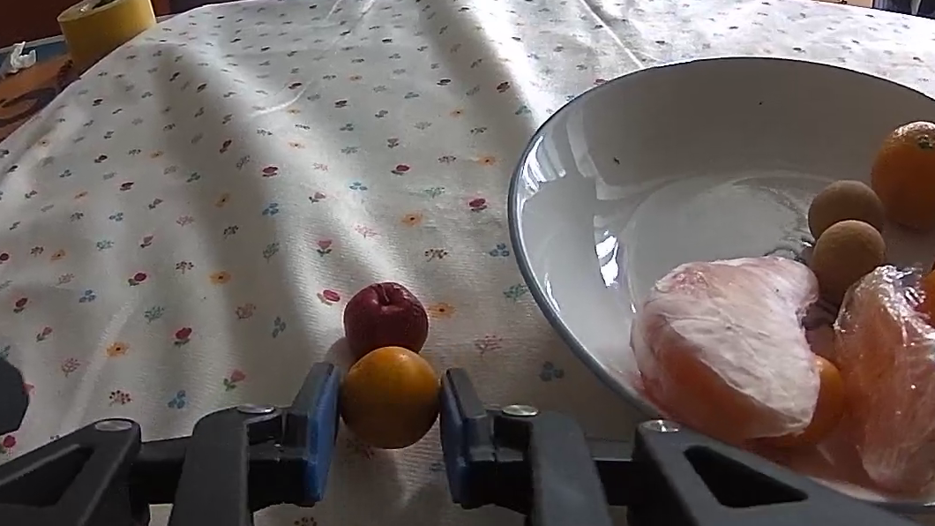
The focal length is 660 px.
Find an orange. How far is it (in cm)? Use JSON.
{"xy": [392, 387], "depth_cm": 12.8}
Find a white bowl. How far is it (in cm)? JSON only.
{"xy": [661, 169], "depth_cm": 22.9}
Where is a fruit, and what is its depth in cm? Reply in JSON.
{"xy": [921, 169], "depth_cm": 17.3}
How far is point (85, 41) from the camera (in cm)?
47.2
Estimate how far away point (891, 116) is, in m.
0.20
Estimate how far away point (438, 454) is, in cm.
16.3
